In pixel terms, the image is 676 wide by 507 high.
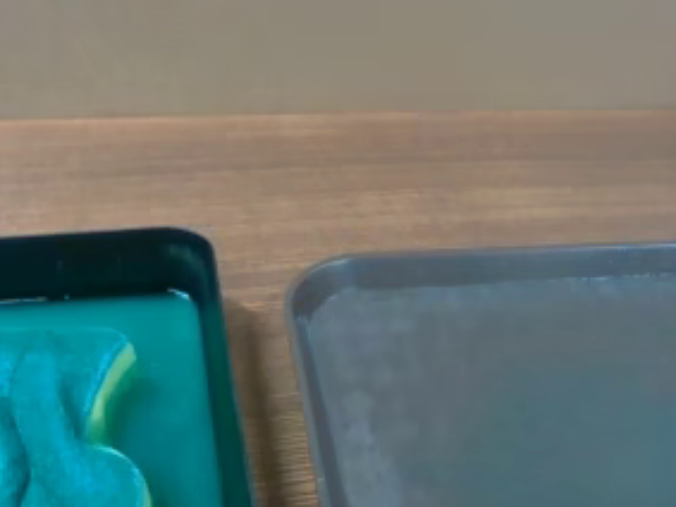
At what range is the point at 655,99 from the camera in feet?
2.22

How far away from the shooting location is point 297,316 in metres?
0.39

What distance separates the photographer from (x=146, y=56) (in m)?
0.55

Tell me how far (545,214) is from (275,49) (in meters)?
0.23

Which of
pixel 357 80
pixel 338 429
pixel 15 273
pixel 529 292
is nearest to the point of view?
pixel 338 429

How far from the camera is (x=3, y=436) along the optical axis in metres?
0.28

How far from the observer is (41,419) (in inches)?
11.19

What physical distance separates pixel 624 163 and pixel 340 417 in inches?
13.56

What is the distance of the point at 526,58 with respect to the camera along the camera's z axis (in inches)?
24.66

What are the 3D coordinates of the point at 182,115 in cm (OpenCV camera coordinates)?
(-12.0, -10.6, 58.6)

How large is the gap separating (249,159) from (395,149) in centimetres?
10.8

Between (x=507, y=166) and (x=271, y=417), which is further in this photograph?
(x=507, y=166)

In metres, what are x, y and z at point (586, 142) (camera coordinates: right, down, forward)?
(0.192, -0.087, 0.604)

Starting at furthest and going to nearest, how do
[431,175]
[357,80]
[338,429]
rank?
1. [357,80]
2. [431,175]
3. [338,429]

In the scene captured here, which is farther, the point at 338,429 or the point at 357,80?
the point at 357,80

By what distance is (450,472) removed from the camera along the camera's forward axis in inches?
12.61

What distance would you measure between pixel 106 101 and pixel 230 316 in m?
0.25

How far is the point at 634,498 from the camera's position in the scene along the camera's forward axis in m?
0.32

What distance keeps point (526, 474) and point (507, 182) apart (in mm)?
257

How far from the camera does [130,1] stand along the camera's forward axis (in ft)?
1.73

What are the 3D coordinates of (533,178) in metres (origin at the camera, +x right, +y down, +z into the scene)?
(0.136, -0.053, 0.546)

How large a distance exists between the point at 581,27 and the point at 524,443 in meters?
0.40

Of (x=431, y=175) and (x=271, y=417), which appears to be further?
(x=431, y=175)
